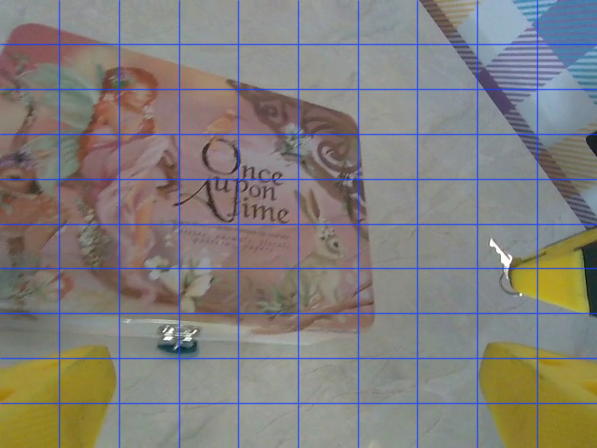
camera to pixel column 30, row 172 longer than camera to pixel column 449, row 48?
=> Nope.
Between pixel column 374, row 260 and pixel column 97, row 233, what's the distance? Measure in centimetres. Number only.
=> 25.2
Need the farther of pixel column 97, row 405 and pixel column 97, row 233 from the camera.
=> pixel column 97, row 233
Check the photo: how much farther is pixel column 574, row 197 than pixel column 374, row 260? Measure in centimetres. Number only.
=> 23.2
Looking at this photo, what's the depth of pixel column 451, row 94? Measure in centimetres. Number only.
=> 53.4
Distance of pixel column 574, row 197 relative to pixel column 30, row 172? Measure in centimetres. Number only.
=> 72.5
